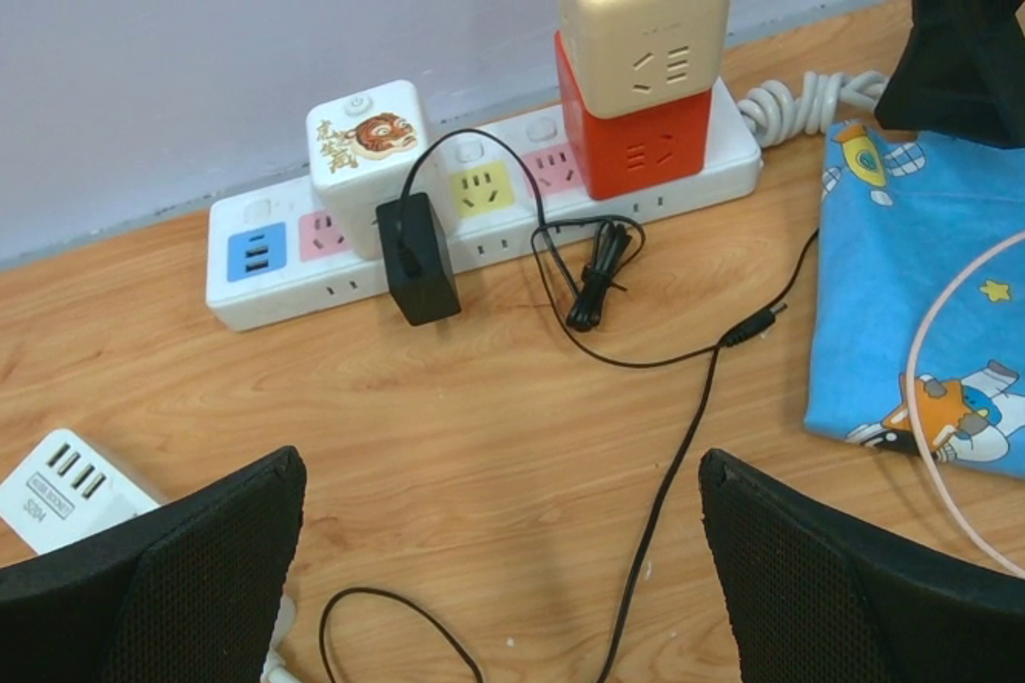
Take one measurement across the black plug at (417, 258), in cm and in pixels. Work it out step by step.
Actual size ≈ 2.8 cm
Edge pixels: (385, 266), (447, 252)
Size in the image = √((447 - 385)² + (266 - 252)²) = 64 px
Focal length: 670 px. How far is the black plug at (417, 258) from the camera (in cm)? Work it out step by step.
Depth = focal length × actual size / size in the image = 670 × 2.8 / 64 = 29.3 cm
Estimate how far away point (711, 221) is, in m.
0.35
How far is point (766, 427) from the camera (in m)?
0.30
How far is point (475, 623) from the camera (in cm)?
28.0
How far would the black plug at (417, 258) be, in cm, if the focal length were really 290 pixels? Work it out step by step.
Depth = focal length × actual size / size in the image = 290 × 2.8 / 64 = 12.7 cm
